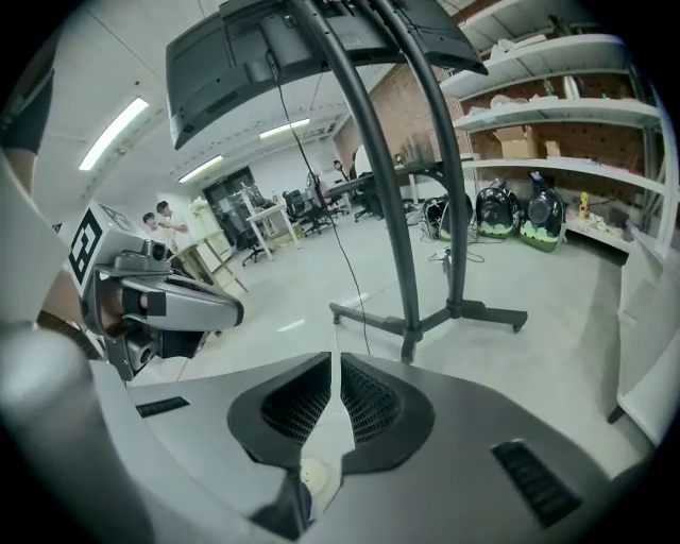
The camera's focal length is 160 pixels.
lens-to-point at 420,312 distance (metres):
0.7
the point at 350,134 vs the point at 322,286 closest:
point at 322,286
the point at 306,251 camera depth (metres):
2.3
